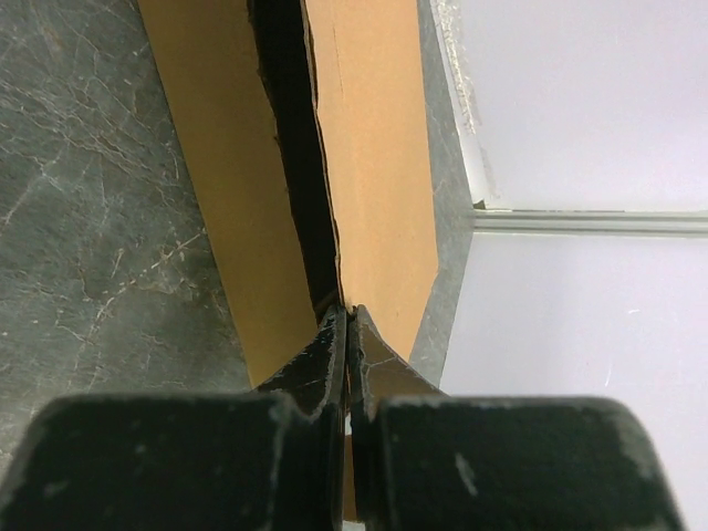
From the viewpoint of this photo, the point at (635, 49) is 0.496 m away.
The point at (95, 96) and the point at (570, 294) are 0.698 m apart.
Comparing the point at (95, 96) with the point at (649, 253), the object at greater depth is the point at (649, 253).
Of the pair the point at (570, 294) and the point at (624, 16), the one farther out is the point at (570, 294).
